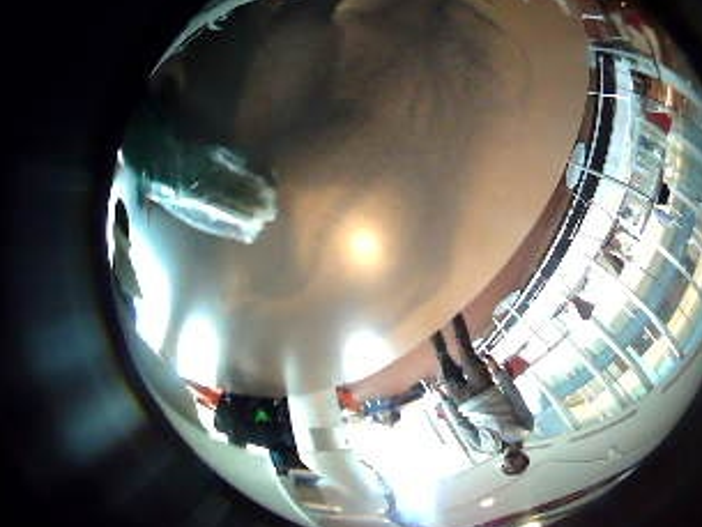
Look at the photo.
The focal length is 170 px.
Input: which one is more distant point (316, 233) or point (364, 332)
Output: point (364, 332)
Input: I'd like the distance from the camera to point (551, 233). Use centimetres.
Output: 123.7cm
Input: Is point (385, 307) or point (420, 339) the nearer one?
Output: point (385, 307)
Input: please estimate depth for point (413, 242)
Use centimetres.
Output: 8.1cm
Input: What is the depth value of point (537, 263)? Use centimetres.
Output: 156.6cm
